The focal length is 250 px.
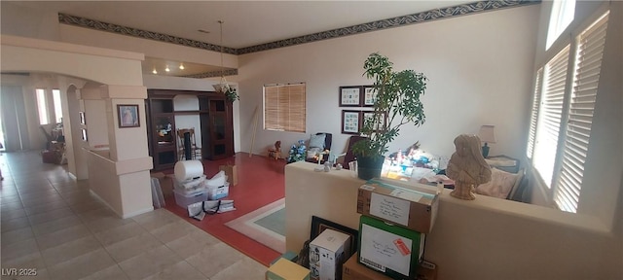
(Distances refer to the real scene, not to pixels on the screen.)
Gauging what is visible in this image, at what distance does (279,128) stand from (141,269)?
197 inches

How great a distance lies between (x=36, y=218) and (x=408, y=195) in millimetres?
4695

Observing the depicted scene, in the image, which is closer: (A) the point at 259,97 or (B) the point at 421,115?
(B) the point at 421,115

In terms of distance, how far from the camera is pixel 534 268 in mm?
1261

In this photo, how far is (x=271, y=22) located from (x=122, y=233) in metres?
4.42

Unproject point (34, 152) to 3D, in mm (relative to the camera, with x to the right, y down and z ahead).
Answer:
(-8788, 386, 7918)

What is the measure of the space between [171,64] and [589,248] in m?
8.66

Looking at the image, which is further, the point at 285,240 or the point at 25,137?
the point at 25,137

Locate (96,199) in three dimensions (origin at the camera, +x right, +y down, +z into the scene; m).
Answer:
(-3.40, 0.95, 3.96)

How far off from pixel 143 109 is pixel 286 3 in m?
2.77

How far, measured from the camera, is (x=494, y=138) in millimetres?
3783

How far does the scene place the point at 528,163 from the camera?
3303 millimetres

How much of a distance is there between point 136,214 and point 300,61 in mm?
4663

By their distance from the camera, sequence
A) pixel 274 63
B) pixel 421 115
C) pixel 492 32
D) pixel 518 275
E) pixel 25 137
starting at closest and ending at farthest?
1. pixel 518 275
2. pixel 421 115
3. pixel 492 32
4. pixel 274 63
5. pixel 25 137

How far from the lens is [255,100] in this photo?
293 inches

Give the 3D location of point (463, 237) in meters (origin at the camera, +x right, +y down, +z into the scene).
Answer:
(0.88, 0.57, 1.45)

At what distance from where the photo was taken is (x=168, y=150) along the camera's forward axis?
20.0 ft

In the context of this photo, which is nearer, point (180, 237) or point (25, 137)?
point (180, 237)

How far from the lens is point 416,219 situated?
1347 millimetres

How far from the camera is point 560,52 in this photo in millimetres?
2221

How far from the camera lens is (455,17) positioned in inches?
165

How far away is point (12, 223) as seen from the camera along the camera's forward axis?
3209 millimetres

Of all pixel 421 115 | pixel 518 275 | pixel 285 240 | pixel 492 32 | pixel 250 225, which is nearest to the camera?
pixel 518 275
